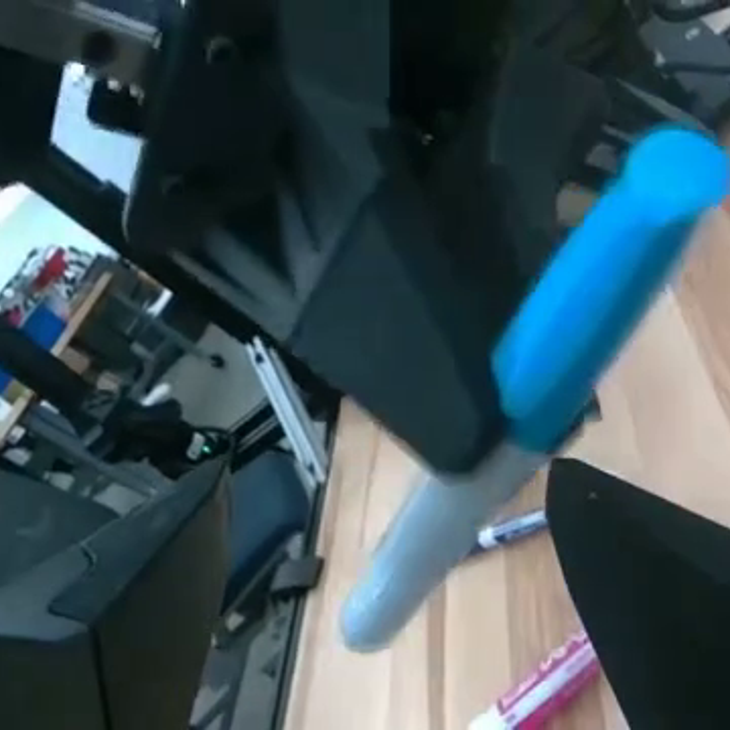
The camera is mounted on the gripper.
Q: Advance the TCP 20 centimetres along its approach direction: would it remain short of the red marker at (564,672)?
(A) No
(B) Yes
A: A
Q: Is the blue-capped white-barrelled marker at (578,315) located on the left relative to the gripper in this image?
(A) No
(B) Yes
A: A
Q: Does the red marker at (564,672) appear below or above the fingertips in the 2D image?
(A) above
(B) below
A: B
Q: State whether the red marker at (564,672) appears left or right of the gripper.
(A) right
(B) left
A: A
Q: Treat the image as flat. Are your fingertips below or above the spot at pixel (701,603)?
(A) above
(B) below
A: A
